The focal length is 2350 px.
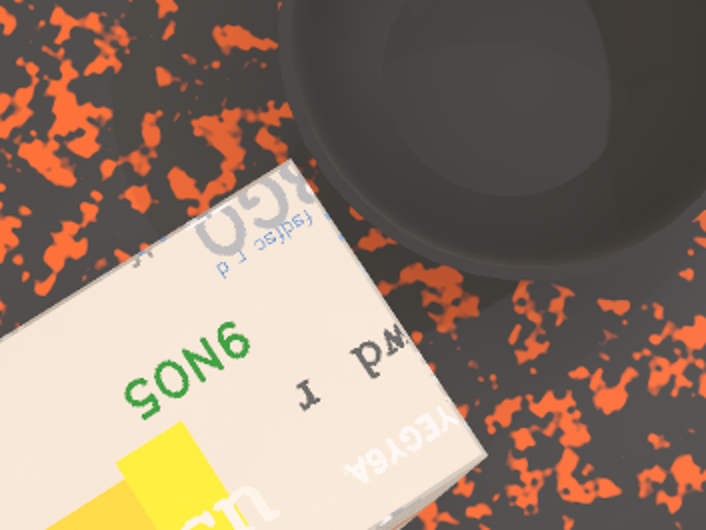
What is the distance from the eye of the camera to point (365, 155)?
22.36 inches

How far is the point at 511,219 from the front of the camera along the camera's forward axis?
22.55 inches

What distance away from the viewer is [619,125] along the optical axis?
1.917 ft

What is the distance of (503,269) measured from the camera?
0.542m

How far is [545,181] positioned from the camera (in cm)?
58.0

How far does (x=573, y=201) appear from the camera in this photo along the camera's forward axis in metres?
0.576

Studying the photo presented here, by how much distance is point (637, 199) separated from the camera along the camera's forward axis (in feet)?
1.865
